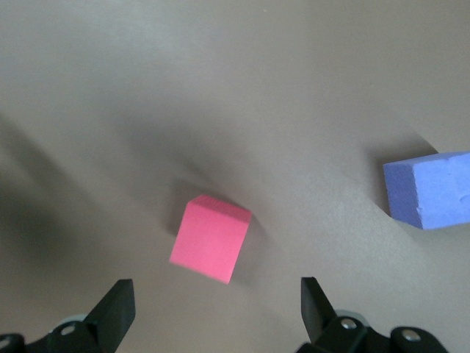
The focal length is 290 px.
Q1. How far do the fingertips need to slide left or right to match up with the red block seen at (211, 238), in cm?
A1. Left: 1.1 cm.

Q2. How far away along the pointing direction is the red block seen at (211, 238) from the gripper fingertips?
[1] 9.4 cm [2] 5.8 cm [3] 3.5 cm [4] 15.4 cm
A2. [1]

